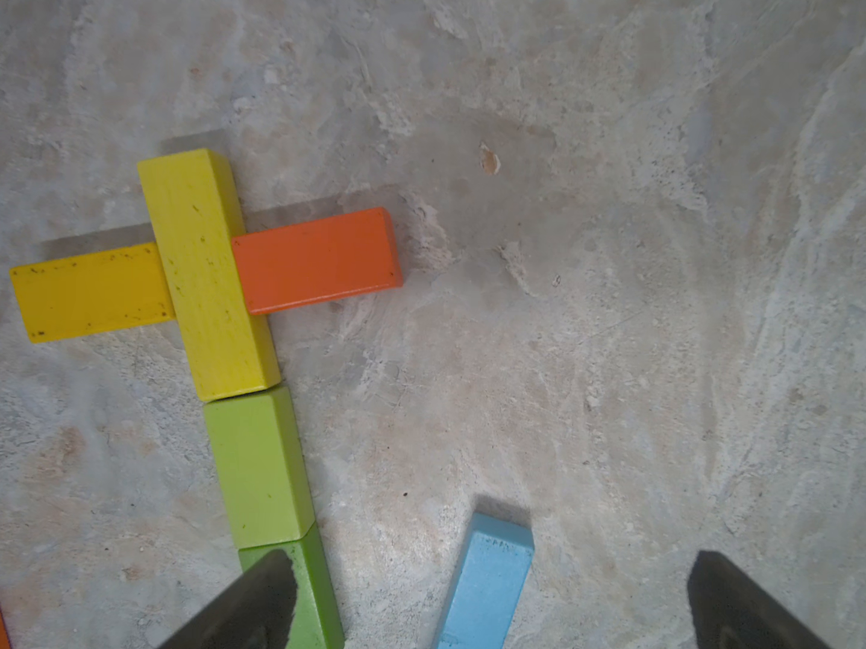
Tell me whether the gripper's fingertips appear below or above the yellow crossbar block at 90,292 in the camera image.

below

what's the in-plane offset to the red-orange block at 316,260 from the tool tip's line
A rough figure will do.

left 7 cm / up 4 cm

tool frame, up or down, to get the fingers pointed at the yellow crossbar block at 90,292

up

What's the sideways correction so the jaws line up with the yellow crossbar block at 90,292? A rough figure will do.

left 16 cm

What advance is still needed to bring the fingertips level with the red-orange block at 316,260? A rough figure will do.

9 cm

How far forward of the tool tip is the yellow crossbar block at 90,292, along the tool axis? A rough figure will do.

9 cm

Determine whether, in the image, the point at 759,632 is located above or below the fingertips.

below

